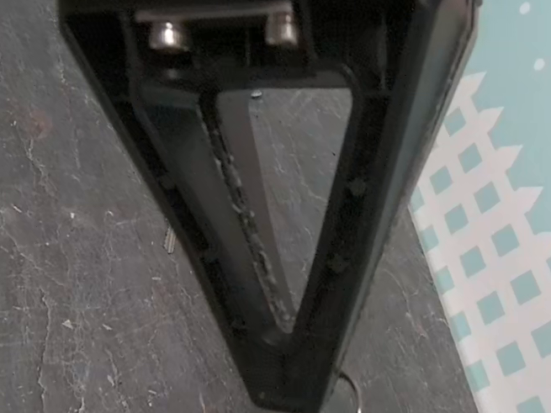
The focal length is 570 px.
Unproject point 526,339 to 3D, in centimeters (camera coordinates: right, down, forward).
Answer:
(28.6, 14.1, 60.3)

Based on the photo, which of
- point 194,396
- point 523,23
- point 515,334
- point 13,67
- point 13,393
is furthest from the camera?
point 523,23

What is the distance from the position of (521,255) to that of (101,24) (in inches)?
24.52

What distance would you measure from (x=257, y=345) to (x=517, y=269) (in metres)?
0.595

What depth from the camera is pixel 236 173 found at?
0.119 m

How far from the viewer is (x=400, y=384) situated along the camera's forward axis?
1.762ft

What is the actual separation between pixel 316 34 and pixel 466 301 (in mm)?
648

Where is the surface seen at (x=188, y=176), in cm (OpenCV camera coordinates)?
(-1.5, -0.5, 10.8)

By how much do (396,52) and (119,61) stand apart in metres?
0.048

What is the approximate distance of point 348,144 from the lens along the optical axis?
8.9 cm

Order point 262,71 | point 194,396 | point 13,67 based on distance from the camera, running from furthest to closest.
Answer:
point 13,67
point 194,396
point 262,71

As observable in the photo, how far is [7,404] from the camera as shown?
33.6 cm

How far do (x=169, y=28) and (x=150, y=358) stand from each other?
1.093ft

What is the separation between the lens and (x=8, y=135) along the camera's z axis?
429 mm

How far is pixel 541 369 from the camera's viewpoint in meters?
0.583

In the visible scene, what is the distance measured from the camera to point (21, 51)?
47.5 cm

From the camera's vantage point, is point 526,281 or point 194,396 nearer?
point 194,396

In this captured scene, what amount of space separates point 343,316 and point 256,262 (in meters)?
0.023

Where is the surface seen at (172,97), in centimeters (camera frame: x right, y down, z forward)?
(-1.8, -1.9, 10.8)

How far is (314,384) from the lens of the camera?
0.110m

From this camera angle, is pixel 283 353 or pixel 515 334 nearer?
pixel 283 353

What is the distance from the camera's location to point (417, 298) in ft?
2.074

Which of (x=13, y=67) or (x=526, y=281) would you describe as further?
(x=526, y=281)
